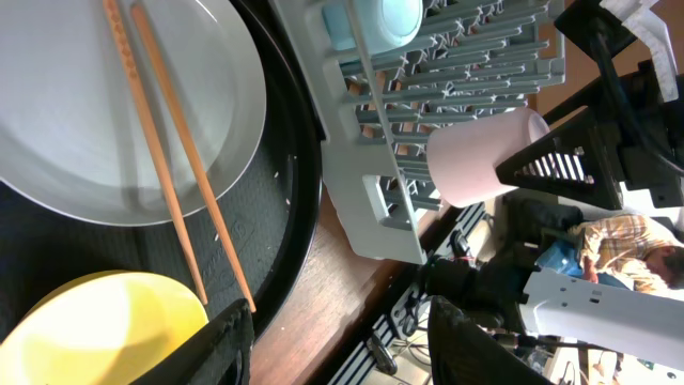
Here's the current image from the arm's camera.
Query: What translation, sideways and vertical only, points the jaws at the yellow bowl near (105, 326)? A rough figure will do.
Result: 0.17 m left / 0.12 m down
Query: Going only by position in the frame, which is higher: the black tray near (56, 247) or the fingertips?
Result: the black tray near (56, 247)
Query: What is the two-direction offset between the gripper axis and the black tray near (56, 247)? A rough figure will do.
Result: 0.19 m left / 0.06 m down
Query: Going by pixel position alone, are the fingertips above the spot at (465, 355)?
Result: yes
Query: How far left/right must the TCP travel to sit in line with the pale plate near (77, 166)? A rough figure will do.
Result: 0.17 m left
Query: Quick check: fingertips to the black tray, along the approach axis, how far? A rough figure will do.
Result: 0.12 m
